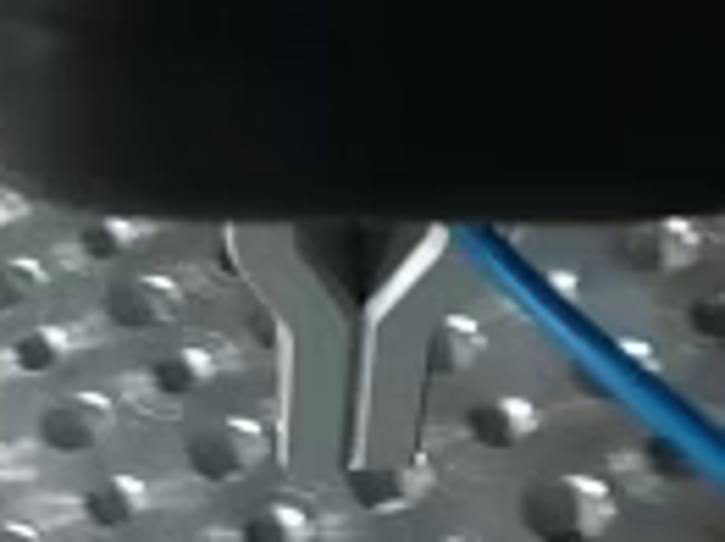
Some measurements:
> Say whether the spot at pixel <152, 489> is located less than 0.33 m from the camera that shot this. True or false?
True
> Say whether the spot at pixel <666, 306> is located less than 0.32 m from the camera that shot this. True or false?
True
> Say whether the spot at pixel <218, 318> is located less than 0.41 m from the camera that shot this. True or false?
True
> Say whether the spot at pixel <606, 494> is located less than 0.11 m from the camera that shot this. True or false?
False
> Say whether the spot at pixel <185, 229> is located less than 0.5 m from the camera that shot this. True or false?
True
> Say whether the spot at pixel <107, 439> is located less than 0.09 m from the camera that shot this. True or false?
False
